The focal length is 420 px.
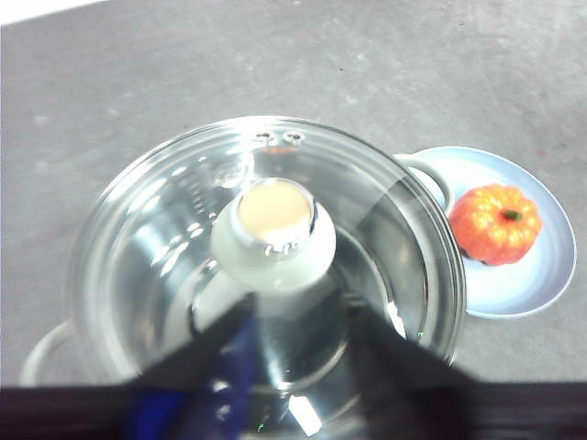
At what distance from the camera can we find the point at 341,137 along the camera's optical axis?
319 millimetres

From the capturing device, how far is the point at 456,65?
0.595 m

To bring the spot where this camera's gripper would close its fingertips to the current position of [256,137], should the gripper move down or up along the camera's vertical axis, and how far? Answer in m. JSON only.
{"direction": "up", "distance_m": 0.090}

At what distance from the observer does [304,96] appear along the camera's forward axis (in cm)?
54.3

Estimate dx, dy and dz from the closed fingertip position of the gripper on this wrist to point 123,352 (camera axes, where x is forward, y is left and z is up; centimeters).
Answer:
(10.5, 10.0, -4.8)

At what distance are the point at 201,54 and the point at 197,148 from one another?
323 millimetres

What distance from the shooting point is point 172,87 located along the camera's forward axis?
1.758ft

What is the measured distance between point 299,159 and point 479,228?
188mm

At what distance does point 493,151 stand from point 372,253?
0.278 metres

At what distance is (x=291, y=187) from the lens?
0.737 ft

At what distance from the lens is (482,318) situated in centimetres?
39.7

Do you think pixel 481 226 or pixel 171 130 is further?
pixel 171 130

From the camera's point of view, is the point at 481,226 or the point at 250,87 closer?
the point at 481,226

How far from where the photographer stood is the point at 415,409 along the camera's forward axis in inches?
2.90

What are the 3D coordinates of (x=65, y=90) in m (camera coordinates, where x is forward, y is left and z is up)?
(0.523, 0.293, 0.163)

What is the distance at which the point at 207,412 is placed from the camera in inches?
3.31

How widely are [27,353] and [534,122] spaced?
61.6 centimetres

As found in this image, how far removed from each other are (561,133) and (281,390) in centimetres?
48.5

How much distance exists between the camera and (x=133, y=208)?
288 mm

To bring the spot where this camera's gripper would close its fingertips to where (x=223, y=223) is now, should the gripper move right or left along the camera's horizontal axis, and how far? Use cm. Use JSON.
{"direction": "left", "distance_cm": 4.4}

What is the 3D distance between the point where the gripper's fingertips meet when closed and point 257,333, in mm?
174

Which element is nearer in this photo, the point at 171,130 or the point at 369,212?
the point at 369,212

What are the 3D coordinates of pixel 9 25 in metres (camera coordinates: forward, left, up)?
(0.585, 0.411, 0.277)

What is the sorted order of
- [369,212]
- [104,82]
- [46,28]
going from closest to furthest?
1. [369,212]
2. [104,82]
3. [46,28]

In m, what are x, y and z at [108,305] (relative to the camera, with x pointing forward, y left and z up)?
(0.251, 0.115, -0.051)

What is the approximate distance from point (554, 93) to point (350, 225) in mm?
429

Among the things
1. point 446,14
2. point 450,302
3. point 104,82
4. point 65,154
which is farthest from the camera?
point 446,14
